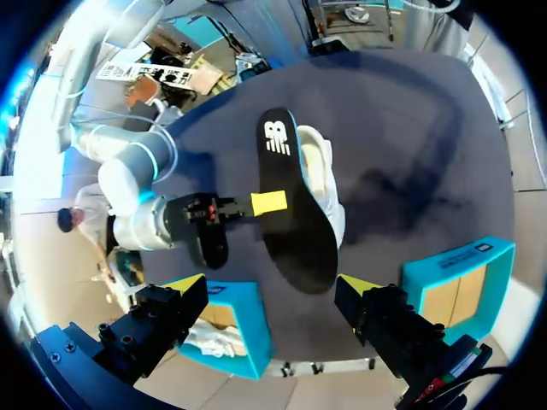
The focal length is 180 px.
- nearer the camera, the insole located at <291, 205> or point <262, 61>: insole located at <291, 205>
